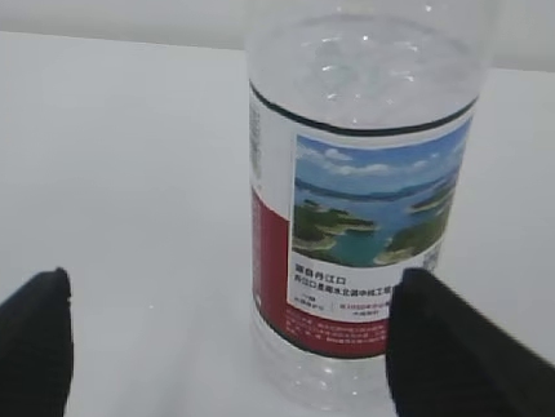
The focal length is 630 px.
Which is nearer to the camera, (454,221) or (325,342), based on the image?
(325,342)

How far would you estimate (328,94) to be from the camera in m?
0.155

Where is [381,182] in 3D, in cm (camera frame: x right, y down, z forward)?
(2.6, -0.7, 16.4)

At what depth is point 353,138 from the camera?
0.513ft

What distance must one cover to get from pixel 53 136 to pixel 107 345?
0.154 m

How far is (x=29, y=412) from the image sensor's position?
95 mm

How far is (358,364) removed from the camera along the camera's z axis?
21.5 centimetres

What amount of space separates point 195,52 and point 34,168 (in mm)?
151

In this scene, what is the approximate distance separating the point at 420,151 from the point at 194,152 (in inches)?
8.14

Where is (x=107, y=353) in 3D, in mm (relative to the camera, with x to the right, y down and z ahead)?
(-67, 57, 253)

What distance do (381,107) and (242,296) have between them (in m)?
0.143

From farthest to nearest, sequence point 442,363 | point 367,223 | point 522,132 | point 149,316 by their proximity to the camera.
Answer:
point 522,132, point 149,316, point 367,223, point 442,363

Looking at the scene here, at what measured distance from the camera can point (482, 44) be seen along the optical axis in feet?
1.402

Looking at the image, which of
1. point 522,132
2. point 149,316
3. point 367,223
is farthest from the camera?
point 522,132

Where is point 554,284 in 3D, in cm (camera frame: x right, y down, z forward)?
(11.7, 3.2, 28.4)

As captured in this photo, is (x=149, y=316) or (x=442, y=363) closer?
(x=442, y=363)

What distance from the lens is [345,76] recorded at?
153 millimetres

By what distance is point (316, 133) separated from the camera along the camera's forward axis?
158mm

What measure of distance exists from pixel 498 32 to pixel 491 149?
10.8cm

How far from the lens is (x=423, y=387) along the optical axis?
0.106m

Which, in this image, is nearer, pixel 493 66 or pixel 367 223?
pixel 367 223

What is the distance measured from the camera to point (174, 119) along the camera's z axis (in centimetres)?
37.3

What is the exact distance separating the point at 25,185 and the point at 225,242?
0.115m
